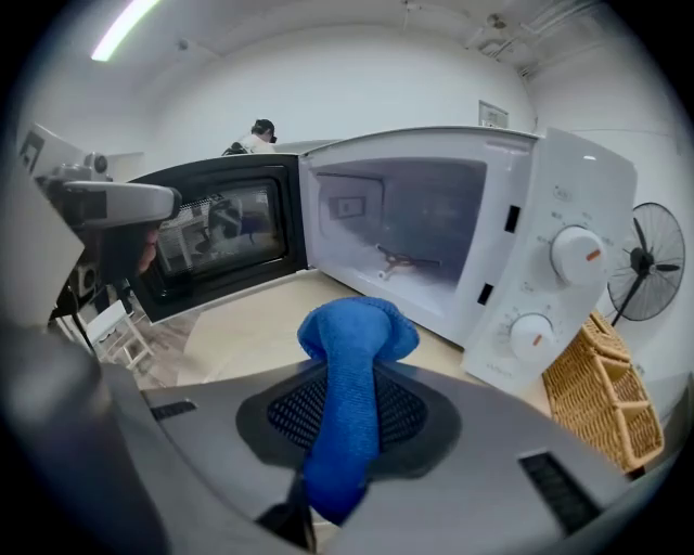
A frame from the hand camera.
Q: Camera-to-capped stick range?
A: I can't see the capped stick here.
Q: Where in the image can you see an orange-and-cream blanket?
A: I can't find the orange-and-cream blanket in this picture.
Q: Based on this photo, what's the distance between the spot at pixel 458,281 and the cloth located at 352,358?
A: Around 28.1 cm.
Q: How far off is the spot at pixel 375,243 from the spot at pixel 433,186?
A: Somewhere around 21.0 cm.
